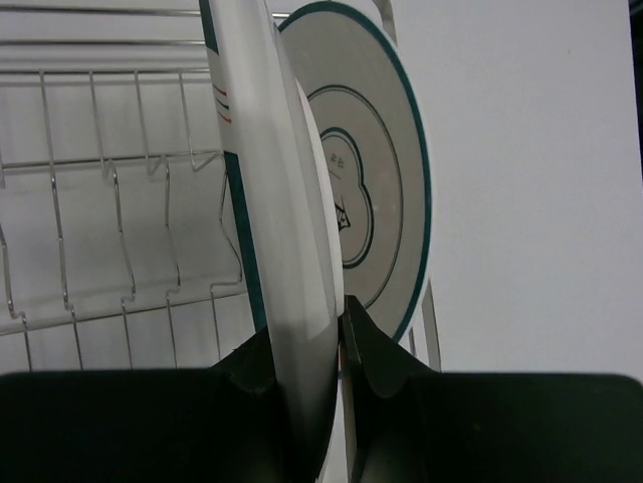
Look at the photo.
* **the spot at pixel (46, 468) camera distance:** 1 in
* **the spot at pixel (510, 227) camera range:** 16 in
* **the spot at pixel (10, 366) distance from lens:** 11 in
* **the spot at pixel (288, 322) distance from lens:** 3 in
